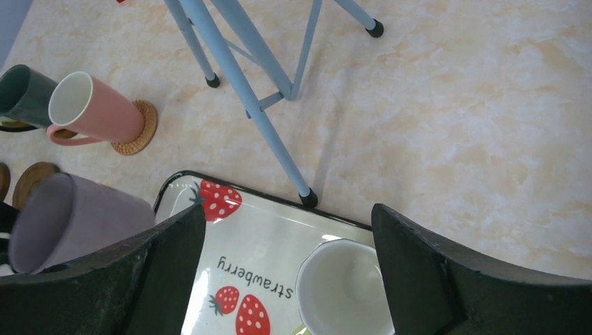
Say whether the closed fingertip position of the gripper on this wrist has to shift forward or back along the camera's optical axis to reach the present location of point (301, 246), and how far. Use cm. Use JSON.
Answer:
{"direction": "forward", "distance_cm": 21.7}

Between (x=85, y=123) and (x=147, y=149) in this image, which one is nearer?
(x=85, y=123)

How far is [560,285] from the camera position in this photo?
4.6 centimetres

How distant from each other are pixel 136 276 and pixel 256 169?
337 millimetres

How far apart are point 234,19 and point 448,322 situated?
0.884 feet

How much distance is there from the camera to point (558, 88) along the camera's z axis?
12.70 inches

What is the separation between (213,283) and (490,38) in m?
0.460

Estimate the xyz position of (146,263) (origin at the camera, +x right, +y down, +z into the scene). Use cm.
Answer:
(-4.3, 2.7, 8.7)

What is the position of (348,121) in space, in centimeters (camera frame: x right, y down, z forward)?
(6.8, -6.2, 39.0)

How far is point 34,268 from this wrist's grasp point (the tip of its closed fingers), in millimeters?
168

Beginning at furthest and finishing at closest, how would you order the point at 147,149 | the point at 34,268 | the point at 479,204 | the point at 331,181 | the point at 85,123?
the point at 147,149, the point at 85,123, the point at 331,181, the point at 479,204, the point at 34,268

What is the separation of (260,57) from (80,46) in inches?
21.03

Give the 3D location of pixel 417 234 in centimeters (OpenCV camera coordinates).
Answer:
(4.1, 2.2, 10.2)

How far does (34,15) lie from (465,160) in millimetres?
968

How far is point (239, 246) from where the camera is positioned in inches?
15.43

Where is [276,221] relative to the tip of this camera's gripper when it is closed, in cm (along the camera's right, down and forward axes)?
(-2.1, 4.6, 23.5)

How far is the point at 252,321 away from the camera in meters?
0.362

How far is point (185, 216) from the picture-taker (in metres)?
0.120

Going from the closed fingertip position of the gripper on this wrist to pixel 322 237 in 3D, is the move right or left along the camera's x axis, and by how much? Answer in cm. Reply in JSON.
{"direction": "right", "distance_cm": 3.5}

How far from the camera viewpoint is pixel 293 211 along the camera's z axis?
1.236 ft

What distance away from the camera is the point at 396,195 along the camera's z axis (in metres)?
0.349

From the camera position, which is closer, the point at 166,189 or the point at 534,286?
the point at 534,286

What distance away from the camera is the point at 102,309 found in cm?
6.7

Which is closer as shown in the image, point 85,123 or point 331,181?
point 331,181

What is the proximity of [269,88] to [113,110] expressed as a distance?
228mm

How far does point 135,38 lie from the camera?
0.572 metres

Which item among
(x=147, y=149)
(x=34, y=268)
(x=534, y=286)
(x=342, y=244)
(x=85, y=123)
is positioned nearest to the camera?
(x=534, y=286)
